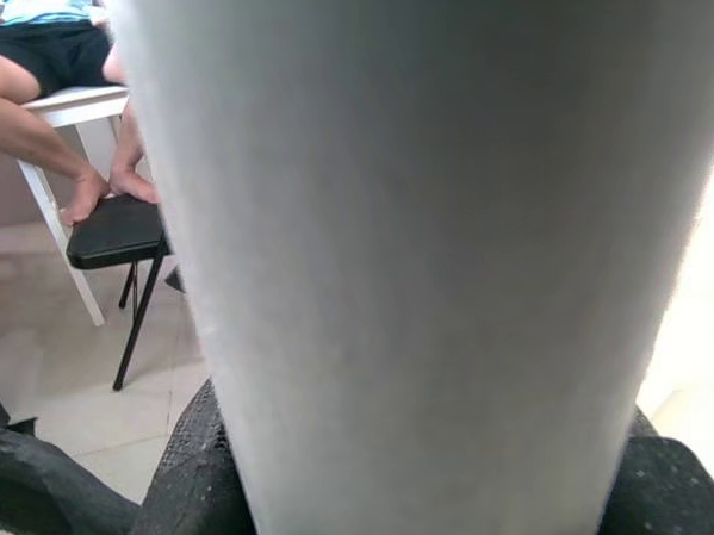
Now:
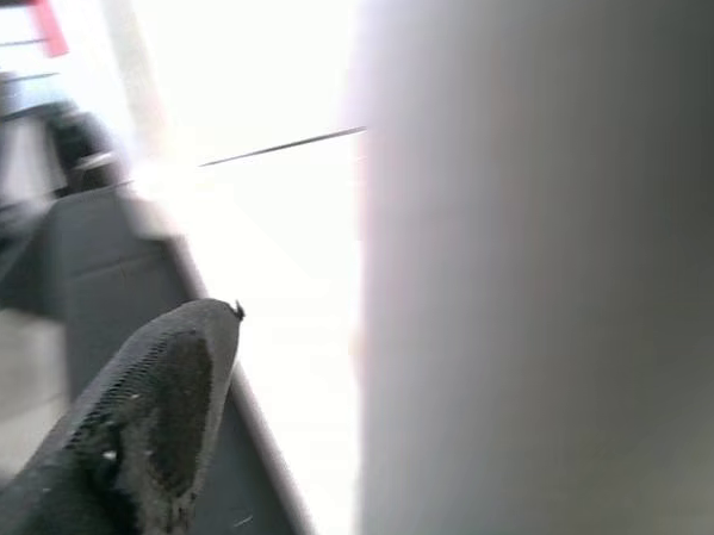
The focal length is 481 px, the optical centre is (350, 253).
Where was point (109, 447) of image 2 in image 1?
on the gripper
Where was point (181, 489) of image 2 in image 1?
on the gripper
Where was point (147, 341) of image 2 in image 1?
on the gripper
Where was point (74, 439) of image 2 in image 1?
on the gripper
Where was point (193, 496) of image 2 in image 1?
on the gripper
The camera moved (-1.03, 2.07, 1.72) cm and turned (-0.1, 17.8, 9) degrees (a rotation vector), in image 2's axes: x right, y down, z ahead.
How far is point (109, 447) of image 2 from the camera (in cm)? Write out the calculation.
Match in image 1: it moves with the camera, so can't triangulate
Estimated depth ≈ 6.0 cm
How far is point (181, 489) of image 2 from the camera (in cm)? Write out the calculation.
Match in image 1: it moves with the camera, so can't triangulate
Estimated depth ≈ 6.7 cm
